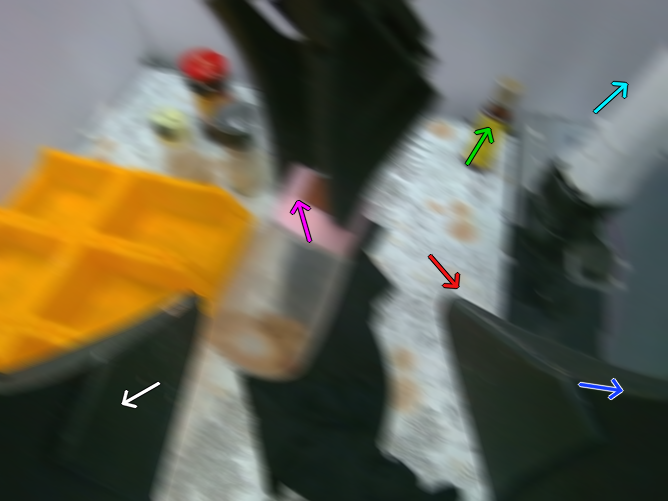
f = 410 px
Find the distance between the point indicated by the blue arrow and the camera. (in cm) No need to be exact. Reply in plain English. The point indicated by the blue arrow is at a depth of 7 centimeters.
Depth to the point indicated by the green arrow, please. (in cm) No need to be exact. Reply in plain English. The camera is separated from the point indicated by the green arrow by 60 centimeters.
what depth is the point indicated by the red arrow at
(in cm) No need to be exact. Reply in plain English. The depth at the point indicated by the red arrow is 56 centimeters.
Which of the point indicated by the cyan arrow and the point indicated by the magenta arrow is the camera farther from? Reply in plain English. As for the point indicated by the cyan arrow and the point indicated by the magenta arrow, the farther away is the point indicated by the cyan arrow.
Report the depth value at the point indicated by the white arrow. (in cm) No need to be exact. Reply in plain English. From the lens, the point indicated by the white arrow is about 9 centimeters away.
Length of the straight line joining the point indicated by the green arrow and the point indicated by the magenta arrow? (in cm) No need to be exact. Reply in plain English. The distance from the point indicated by the green arrow to the point indicated by the magenta arrow is 50 centimeters.
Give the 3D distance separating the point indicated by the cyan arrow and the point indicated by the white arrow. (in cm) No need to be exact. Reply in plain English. Between the point indicated by the cyan arrow and the point indicated by the white arrow, the distance is 83 centimeters.
